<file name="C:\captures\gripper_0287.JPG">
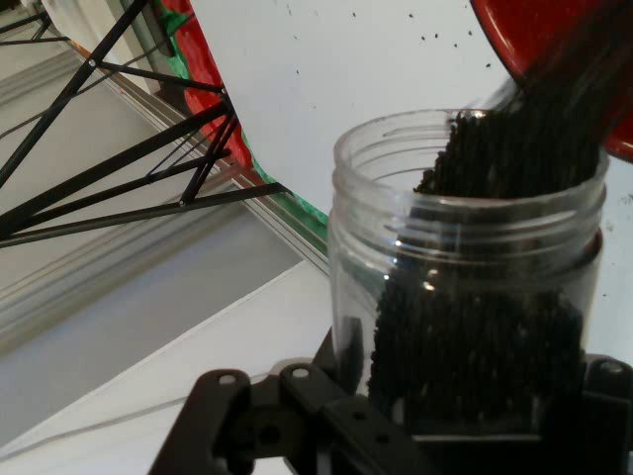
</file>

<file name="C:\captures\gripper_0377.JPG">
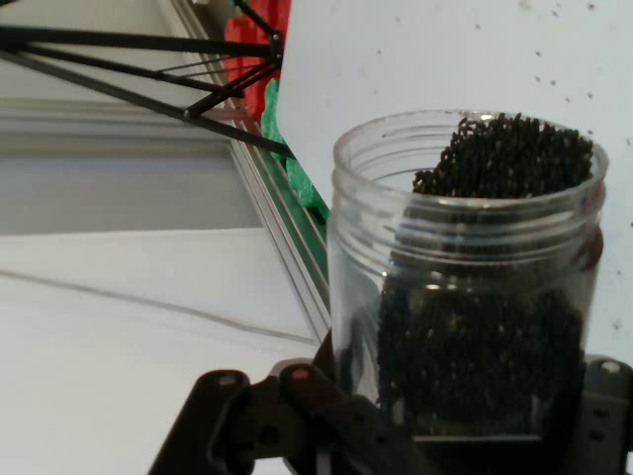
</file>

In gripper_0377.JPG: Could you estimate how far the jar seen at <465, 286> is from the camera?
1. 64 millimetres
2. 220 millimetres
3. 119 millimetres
3

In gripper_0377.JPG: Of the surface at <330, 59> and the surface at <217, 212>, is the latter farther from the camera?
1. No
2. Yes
2

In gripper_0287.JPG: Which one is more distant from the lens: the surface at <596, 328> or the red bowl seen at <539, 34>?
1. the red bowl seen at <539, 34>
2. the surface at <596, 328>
2

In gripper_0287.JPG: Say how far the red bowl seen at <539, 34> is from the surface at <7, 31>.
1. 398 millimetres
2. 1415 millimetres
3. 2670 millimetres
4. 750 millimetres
3

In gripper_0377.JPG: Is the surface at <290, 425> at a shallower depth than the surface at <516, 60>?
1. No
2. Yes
2

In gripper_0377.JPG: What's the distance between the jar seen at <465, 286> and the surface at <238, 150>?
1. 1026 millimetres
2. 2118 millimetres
1

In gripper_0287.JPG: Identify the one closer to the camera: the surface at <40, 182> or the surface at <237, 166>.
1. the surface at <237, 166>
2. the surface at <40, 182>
1

